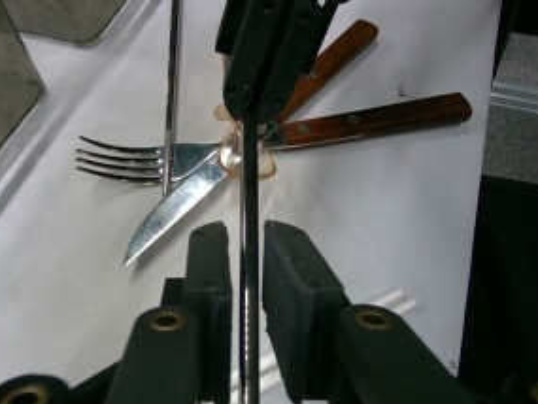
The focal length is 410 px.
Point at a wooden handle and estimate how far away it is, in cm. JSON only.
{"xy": [440, 110], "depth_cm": 21.1}
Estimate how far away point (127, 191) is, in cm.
21.1
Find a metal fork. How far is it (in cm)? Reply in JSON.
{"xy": [127, 165], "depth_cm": 21.5}
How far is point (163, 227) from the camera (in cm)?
19.3
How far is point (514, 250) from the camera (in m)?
0.247
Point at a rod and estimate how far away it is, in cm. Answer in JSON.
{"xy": [174, 51], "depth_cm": 25.7}
